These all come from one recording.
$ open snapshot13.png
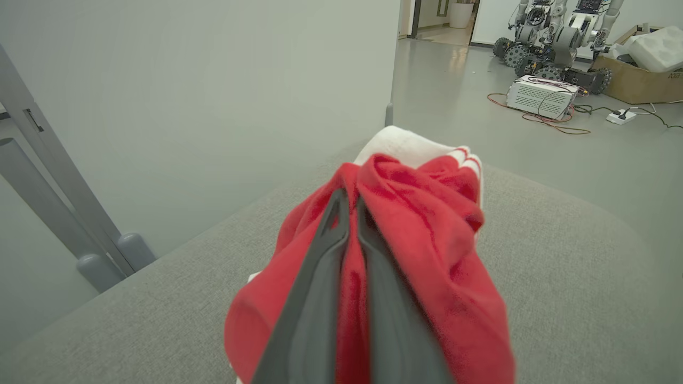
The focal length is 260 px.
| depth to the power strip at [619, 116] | 1.70 metres |
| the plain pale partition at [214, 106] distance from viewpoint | 0.53 metres |
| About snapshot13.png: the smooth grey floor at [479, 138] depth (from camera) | 1.50 metres |
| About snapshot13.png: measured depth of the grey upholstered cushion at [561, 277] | 0.28 metres |
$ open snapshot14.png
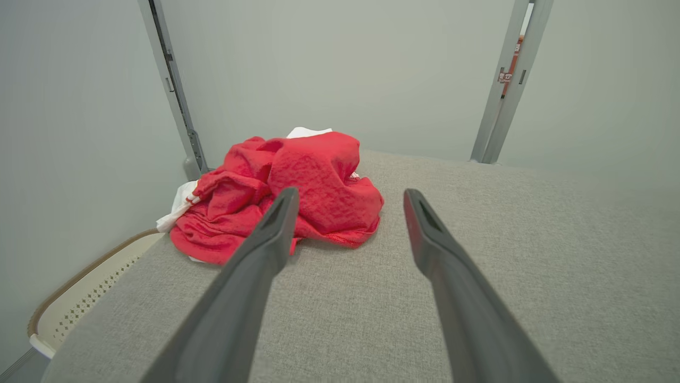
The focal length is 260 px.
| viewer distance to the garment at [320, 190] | 0.27 metres |
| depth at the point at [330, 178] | 0.27 metres |
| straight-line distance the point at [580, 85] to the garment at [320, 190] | 0.74 metres |
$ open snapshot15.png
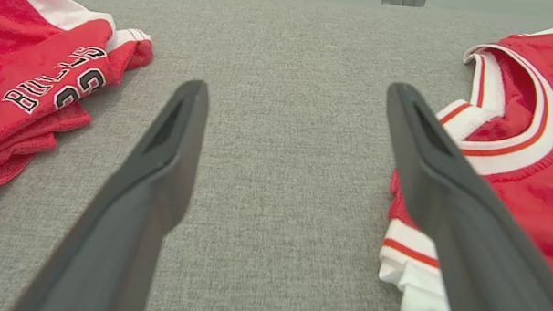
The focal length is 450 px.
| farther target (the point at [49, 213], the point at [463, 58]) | the point at [463, 58] |
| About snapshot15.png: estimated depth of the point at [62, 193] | 0.23 metres |
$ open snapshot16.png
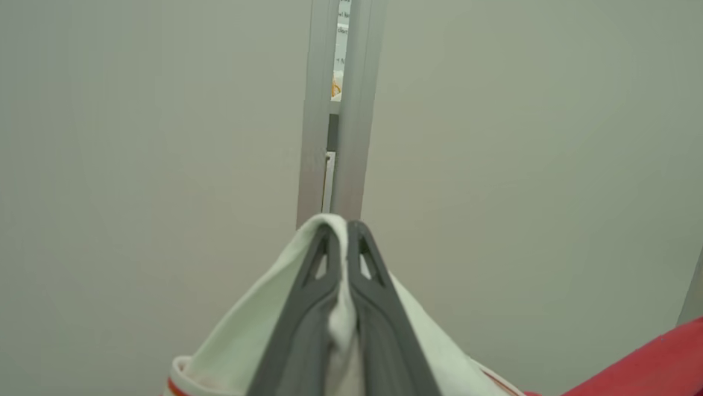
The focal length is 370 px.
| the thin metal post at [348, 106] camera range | 0.44 metres |
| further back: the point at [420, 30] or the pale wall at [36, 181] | the point at [420, 30] |
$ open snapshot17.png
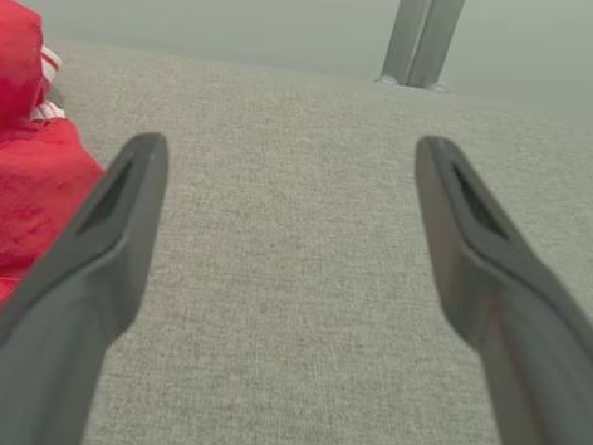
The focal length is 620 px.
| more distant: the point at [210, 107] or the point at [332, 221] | the point at [210, 107] |
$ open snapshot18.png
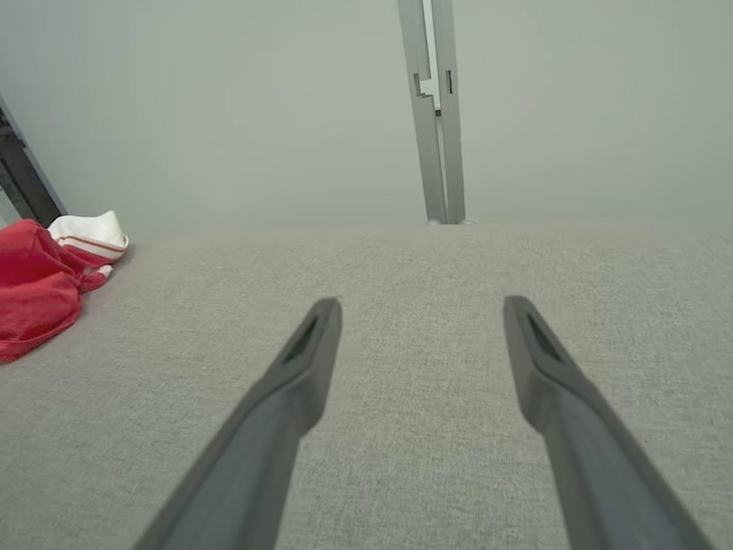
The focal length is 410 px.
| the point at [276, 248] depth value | 0.49 metres |
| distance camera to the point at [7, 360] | 0.39 metres |
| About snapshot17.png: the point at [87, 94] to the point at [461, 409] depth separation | 0.13 metres |
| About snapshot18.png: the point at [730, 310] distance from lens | 0.26 metres |
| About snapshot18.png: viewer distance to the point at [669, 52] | 0.52 metres |
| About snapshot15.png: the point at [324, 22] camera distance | 0.39 metres |
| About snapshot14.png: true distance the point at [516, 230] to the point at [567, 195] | 0.15 metres |
